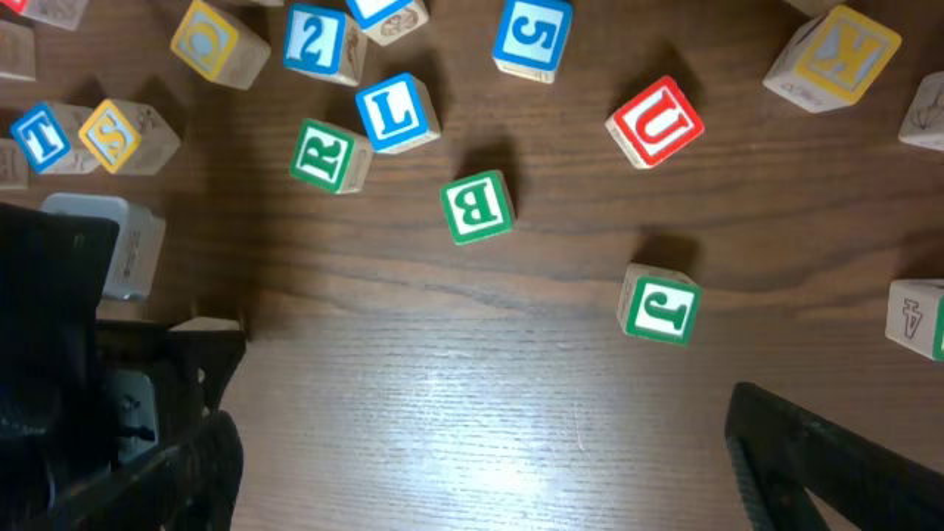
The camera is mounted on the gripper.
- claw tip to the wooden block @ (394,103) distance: 17.8 cm
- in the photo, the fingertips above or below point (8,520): Above
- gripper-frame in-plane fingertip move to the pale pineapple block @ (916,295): Right 20.7 cm / down 3.4 cm
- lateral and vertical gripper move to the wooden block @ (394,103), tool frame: Left 3.6 cm / up 4.5 cm
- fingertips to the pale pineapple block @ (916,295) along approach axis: 12.3 cm
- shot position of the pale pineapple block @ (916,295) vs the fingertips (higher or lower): Higher
